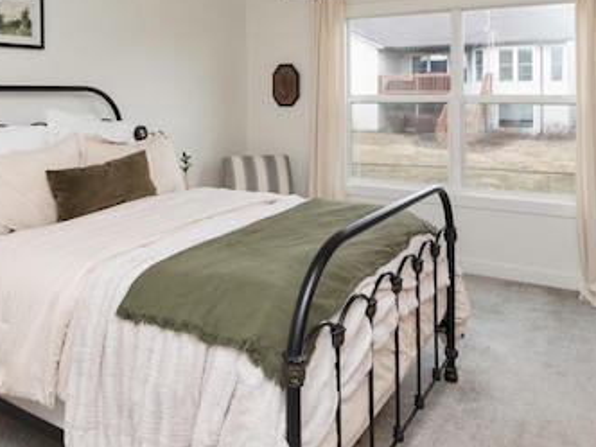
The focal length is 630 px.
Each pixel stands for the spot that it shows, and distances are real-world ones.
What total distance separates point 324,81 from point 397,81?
1.91 ft

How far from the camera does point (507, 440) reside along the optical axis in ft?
8.51

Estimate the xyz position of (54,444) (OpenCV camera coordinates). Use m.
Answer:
(-0.95, 0.86, 2.43)

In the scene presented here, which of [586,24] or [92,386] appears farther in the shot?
[586,24]

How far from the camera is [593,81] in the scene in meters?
4.24

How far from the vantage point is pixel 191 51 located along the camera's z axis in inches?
186

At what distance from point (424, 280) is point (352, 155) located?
268 centimetres

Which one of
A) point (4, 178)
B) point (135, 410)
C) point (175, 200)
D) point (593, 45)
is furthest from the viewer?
point (593, 45)

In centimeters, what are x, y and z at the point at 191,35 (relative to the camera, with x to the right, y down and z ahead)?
(-83, -145, 471)

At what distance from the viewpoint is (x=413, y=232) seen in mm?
2742

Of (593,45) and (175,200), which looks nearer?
(175,200)

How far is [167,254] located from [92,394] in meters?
0.54

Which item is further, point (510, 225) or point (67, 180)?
point (510, 225)

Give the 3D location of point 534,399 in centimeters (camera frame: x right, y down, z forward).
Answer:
(102, 76, 294)

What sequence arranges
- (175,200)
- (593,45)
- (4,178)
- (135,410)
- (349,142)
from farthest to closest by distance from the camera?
(349,142)
(593,45)
(175,200)
(4,178)
(135,410)

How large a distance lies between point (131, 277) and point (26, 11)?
217 cm

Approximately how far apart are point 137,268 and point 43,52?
2.09 m

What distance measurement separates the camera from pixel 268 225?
2.74 meters

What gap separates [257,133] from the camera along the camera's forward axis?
18.0ft

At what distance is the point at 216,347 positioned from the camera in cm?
169

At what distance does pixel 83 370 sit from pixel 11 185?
1.20 meters

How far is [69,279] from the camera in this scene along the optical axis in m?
2.03

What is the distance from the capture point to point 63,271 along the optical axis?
6.78ft
